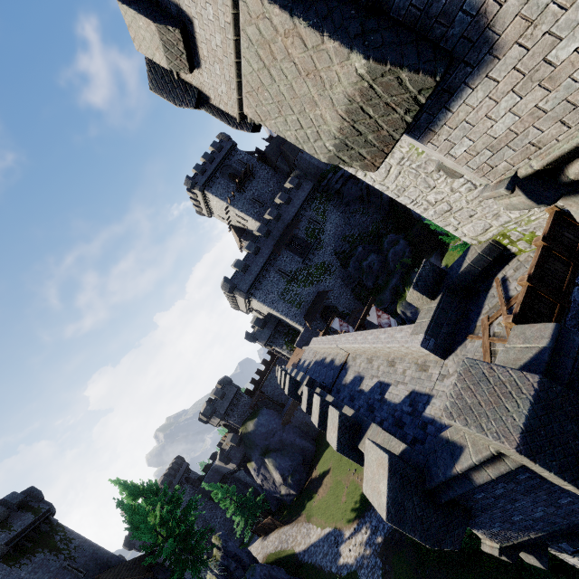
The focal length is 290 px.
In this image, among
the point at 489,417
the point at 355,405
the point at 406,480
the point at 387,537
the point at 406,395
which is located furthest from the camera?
the point at 387,537

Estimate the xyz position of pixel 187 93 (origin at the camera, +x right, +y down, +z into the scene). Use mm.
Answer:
(-3494, -6723, 9938)

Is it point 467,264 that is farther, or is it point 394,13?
point 467,264

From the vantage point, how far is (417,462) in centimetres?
707

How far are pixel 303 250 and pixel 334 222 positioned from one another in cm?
649

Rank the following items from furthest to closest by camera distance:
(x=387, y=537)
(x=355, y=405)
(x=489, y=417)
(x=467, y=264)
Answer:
(x=387, y=537), (x=355, y=405), (x=467, y=264), (x=489, y=417)

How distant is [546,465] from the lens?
4598 millimetres

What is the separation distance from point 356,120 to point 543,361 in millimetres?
5819

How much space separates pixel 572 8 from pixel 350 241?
41.8 meters

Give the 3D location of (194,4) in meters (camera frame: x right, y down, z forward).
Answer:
(-2.37, -7.08, 7.18)

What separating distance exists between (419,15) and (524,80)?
0.99 metres

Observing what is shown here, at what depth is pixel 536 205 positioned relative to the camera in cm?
303

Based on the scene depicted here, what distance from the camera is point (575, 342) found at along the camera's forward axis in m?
5.58

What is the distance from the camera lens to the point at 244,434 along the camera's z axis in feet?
150

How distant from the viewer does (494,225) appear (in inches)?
350

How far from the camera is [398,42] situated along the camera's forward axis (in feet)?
7.75

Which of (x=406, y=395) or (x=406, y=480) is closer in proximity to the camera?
(x=406, y=480)

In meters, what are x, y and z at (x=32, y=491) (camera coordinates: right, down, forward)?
(-26.24, 20.61, 29.52)

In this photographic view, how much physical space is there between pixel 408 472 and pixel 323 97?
7469 millimetres

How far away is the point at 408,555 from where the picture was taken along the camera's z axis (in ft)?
62.1

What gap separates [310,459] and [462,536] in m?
40.0

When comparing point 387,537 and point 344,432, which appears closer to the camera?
point 344,432

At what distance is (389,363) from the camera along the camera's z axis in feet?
44.8
